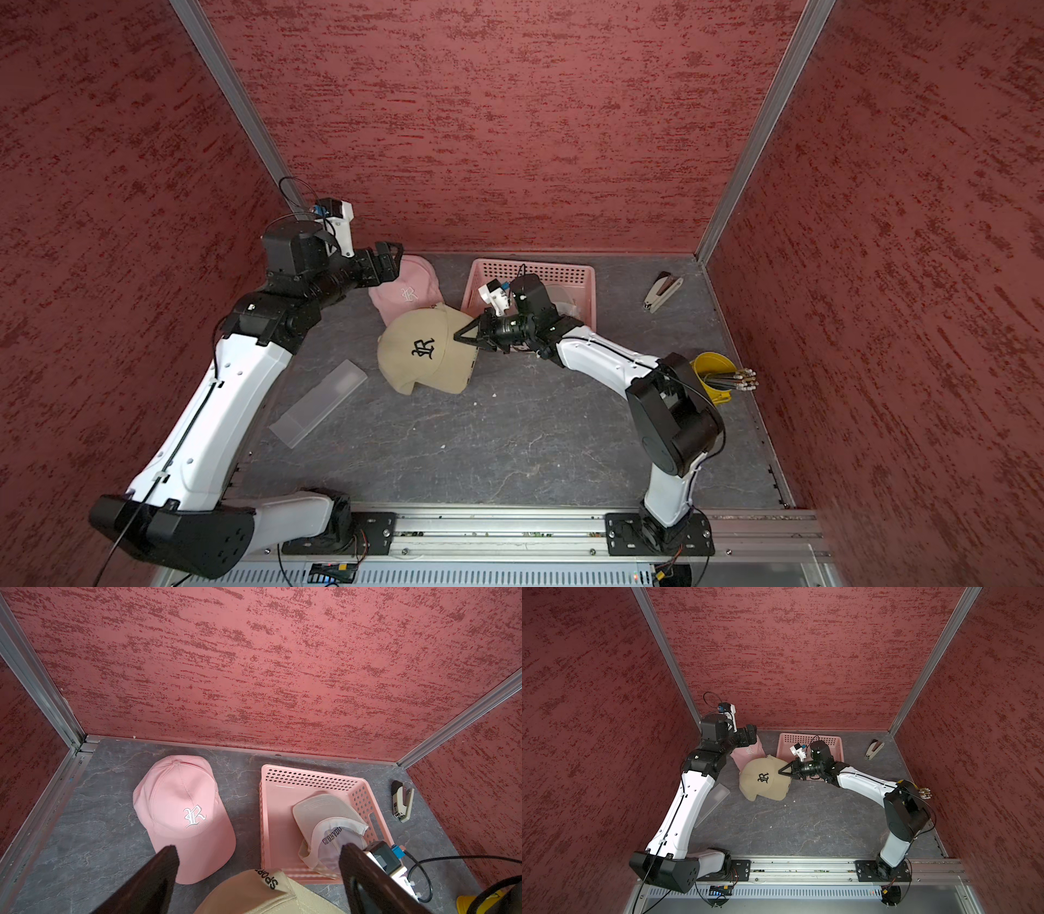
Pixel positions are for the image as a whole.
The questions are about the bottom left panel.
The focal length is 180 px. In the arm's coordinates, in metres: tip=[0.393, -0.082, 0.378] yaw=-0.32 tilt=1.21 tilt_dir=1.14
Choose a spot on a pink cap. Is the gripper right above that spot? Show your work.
Pink cap: at (183, 807)
Spot straight below the gripper: (209, 905)
Error right in the picture ≈ -0.081 m
Error up in the picture ≈ 0.135 m
Picture right, in the arm's axes = (cos(yaw), sin(yaw)) = (cos(-0.32), sin(-0.32)) = (0.949, -0.315)
Picture up, in the arm's axes = (-sin(yaw), cos(yaw)) = (0.315, 0.949)
Move = error right × picture right + error up × picture up = -0.081 × (0.949, -0.315) + 0.135 × (0.315, 0.949) = (-0.034, 0.154) m
Goal = tip + move = (0.393, -0.082) + (-0.034, 0.154) = (0.359, 0.072) m
Length of the move = √((-0.034)² + 0.154²) = 0.158 m
Lined up (within 0.02 m)? 0.158 ≥ 0.02, so no
